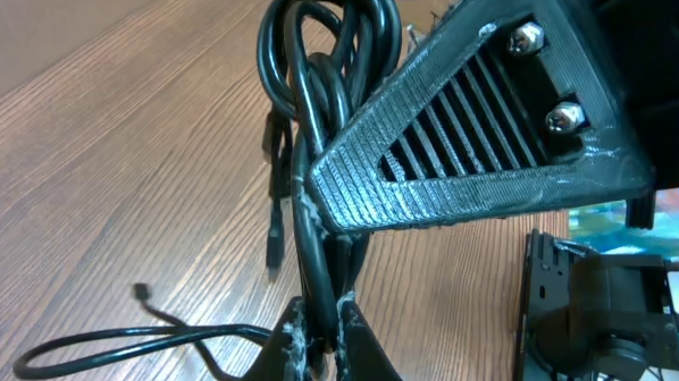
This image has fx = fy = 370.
Can you tell how far the spot at (x=652, y=264) is from the camera? Reply in plain English.
Estimated at 29.4 centimetres.
what is distance of the spot at (x=660, y=109) to the camera
Reply in plain English.
About 8.5 centimetres.
Would you say the spot at (x=231, y=261) or the spot at (x=478, y=96) is farther from the camera? Reply in plain English.
The farther one is the spot at (x=231, y=261).
Tell me how far into the scene the spot at (x=256, y=134) sits, measured from the camera. Reply in plain English.
Roughly 53.4 centimetres.
Depth-wise, the spot at (x=380, y=333) or the spot at (x=572, y=0): which comes first? Reply in plain English.
Closer: the spot at (x=572, y=0)
distance the spot at (x=231, y=261) and the spot at (x=478, y=96)
Reply in plain English.
I get 38.2 centimetres.
